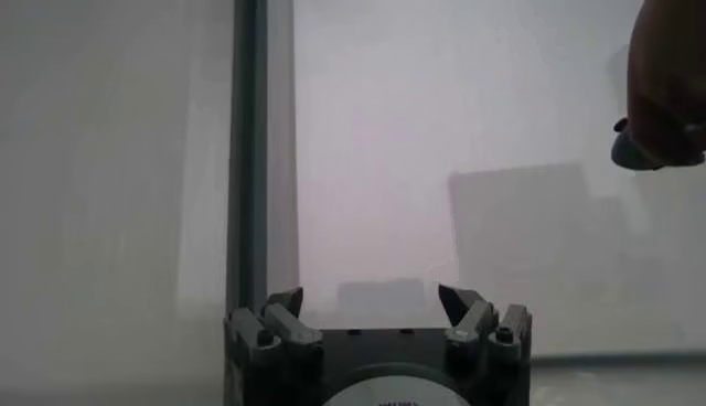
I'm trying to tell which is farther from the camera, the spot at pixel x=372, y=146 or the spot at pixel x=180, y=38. spot at pixel x=180, y=38
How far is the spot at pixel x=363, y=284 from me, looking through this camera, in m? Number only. 0.859
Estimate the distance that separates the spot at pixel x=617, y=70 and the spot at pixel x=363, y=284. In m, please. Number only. 0.819
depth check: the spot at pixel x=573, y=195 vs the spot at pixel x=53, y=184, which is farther spot at pixel x=53, y=184
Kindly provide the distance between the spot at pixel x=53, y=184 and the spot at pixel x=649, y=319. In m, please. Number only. 1.511
